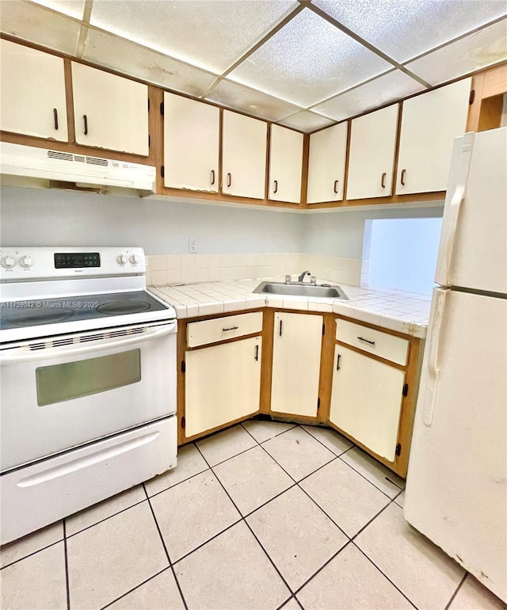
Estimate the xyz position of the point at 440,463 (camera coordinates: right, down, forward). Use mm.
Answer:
(717, 610, 1186)

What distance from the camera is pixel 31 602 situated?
107 cm

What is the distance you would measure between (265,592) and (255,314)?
125 cm

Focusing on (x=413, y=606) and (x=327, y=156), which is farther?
(x=327, y=156)

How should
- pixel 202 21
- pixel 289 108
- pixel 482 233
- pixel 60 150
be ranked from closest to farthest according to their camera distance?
pixel 482 233, pixel 202 21, pixel 60 150, pixel 289 108

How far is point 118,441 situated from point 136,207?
1397mm

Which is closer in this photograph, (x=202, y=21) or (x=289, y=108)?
(x=202, y=21)

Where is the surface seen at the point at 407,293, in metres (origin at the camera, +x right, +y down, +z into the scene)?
(1.06, -0.08, 2.13)

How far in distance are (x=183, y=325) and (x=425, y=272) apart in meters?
1.62

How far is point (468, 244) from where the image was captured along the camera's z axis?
1.04 m

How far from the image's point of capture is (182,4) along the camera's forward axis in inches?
44.7

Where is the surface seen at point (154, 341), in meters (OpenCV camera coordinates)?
(-0.47, 0.18, 1.47)

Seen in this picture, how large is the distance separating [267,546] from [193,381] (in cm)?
83

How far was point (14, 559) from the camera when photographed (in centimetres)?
121

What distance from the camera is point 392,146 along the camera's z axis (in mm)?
1812

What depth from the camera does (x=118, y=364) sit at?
139cm

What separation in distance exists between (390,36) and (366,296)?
4.27 feet

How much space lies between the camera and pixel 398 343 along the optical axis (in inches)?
60.2

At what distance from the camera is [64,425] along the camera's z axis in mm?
1285

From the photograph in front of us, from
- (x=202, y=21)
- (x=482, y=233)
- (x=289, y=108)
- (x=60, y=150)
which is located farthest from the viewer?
(x=289, y=108)

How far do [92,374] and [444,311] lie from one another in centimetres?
143

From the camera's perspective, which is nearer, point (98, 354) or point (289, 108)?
point (98, 354)

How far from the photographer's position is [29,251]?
1.58 m
